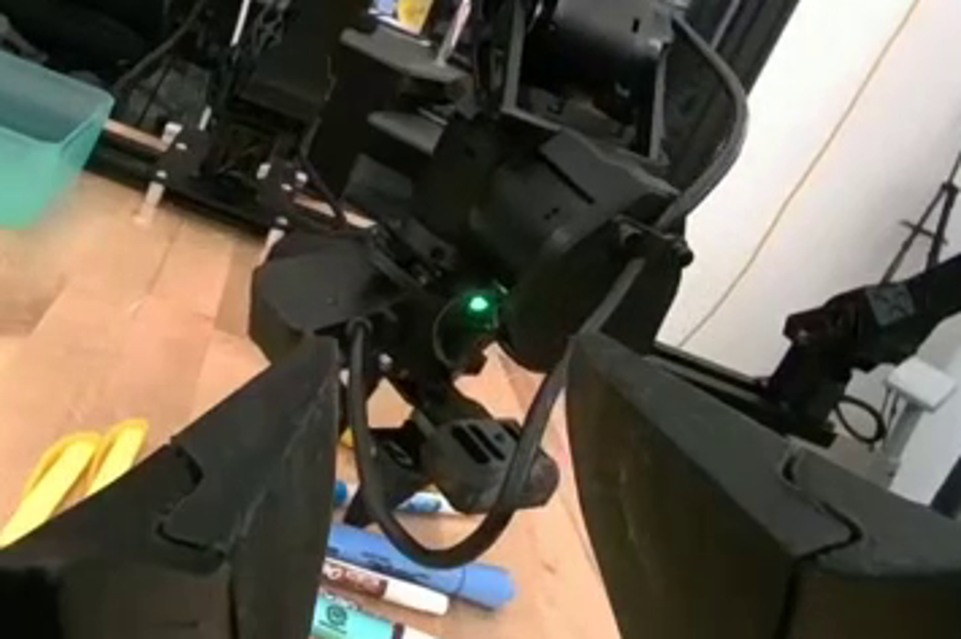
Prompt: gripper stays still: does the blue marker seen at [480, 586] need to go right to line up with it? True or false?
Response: False

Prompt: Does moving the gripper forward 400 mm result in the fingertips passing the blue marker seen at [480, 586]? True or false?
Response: True

